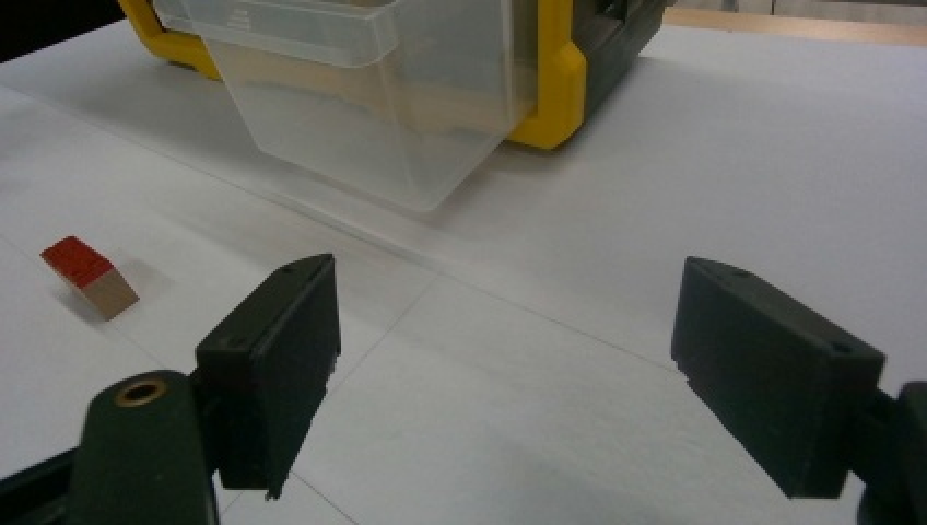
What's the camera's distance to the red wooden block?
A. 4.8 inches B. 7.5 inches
B.
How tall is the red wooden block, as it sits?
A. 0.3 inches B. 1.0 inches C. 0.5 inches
B.
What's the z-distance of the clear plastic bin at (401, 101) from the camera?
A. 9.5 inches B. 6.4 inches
B.
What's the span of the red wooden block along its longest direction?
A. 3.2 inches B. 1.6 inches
B.
